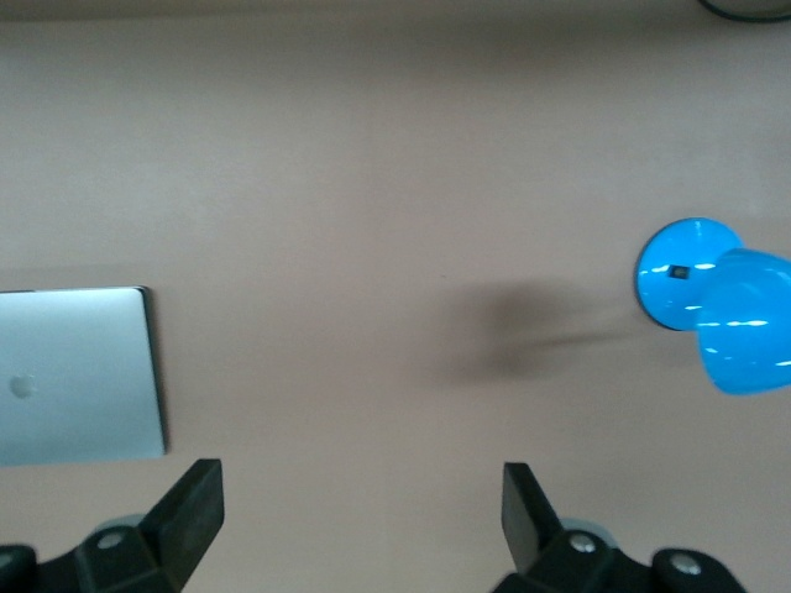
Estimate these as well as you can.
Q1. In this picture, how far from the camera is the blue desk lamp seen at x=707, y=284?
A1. 14.4 inches

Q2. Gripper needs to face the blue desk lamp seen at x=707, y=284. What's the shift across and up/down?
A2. 9.9 inches to the right and 1.8 inches up

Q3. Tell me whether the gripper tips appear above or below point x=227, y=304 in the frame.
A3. below

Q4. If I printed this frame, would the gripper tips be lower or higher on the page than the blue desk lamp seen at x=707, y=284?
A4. lower

